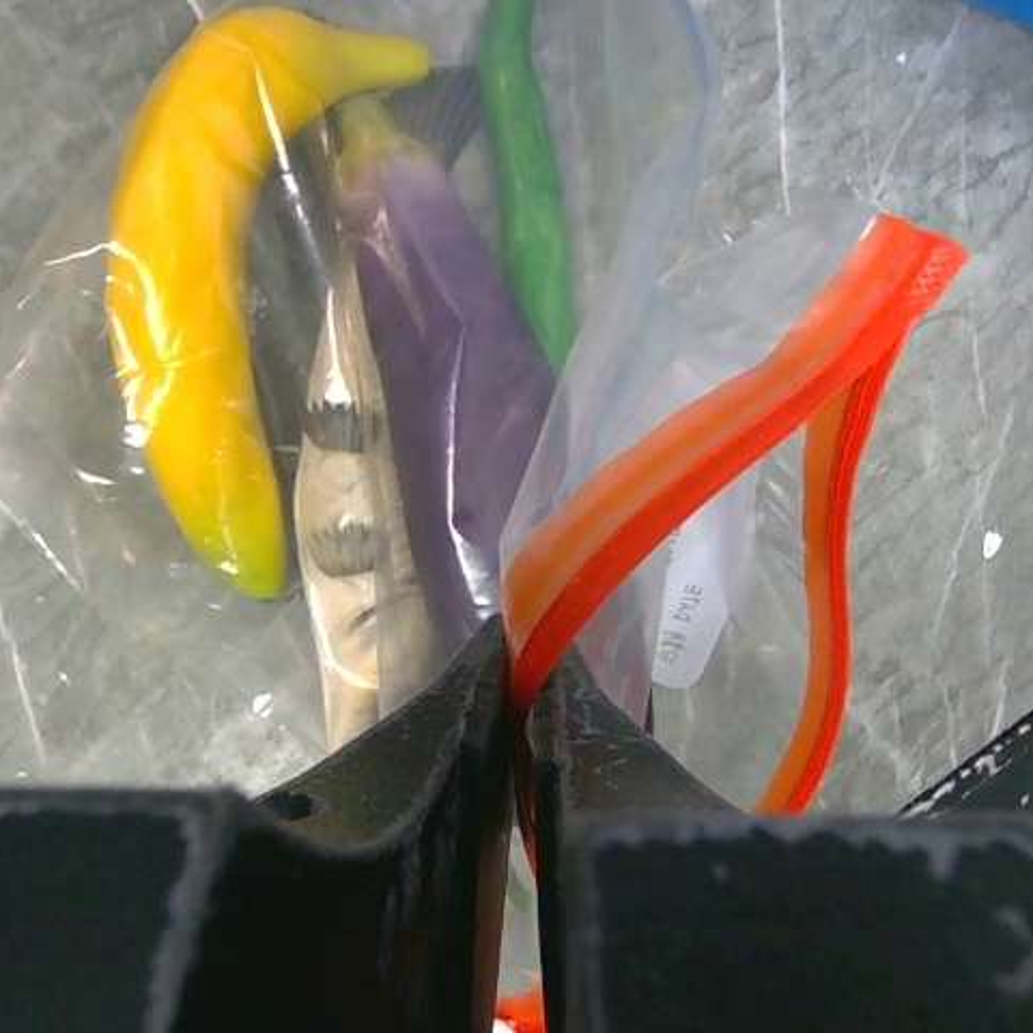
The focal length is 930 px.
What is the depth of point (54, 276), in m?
0.249
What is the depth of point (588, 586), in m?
0.125
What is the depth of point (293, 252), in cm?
26.2
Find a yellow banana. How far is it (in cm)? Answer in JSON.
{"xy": [265, 65], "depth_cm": 24.0}
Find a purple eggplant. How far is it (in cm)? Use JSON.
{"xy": [461, 360], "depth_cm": 28.6}
